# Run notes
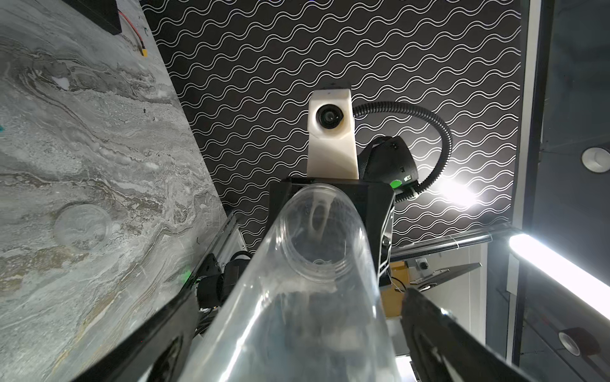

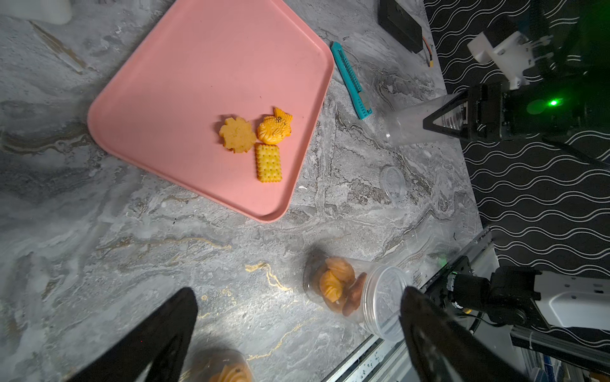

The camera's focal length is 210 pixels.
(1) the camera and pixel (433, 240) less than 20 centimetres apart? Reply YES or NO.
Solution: NO
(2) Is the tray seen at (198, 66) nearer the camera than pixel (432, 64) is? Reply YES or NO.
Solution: YES
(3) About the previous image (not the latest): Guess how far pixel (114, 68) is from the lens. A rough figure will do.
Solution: Depth: 41 centimetres.
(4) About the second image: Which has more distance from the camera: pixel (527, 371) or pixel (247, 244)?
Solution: That would be pixel (527, 371).
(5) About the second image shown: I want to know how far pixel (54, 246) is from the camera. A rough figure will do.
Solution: About 18 centimetres.
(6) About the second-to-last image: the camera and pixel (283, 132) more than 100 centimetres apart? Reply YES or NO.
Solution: NO
